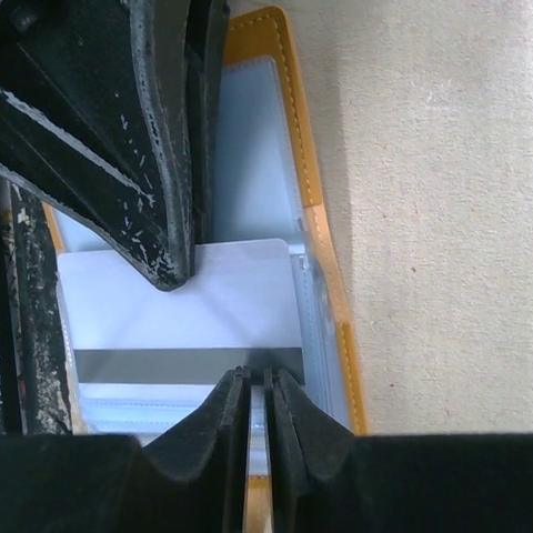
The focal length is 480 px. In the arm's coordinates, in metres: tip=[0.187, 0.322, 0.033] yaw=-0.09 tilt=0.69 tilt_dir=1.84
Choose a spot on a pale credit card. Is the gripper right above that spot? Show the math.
Pale credit card: at (198, 293)
Spot straight below the gripper: (264, 351)
Error right in the picture ≈ -0.023 m
Error up in the picture ≈ 0.017 m
Picture right, in the arm's axes = (cos(yaw), sin(yaw)) = (cos(-0.09), sin(-0.09)) = (0.996, -0.090)
Picture up, in the arm's axes = (-sin(yaw), cos(yaw)) = (0.090, 0.996)
Move = error right × picture right + error up × picture up = -0.023 × (0.996, -0.090) + 0.017 × (0.090, 0.996) = (-0.021, 0.019) m
New position = tip + move = (0.187, 0.322) + (-0.021, 0.019) = (0.166, 0.341) m
Length of the move = √((-0.021)² + 0.019²) = 0.028 m
Lined up (within 0.02 m)? 0.028 ≥ 0.02, so no
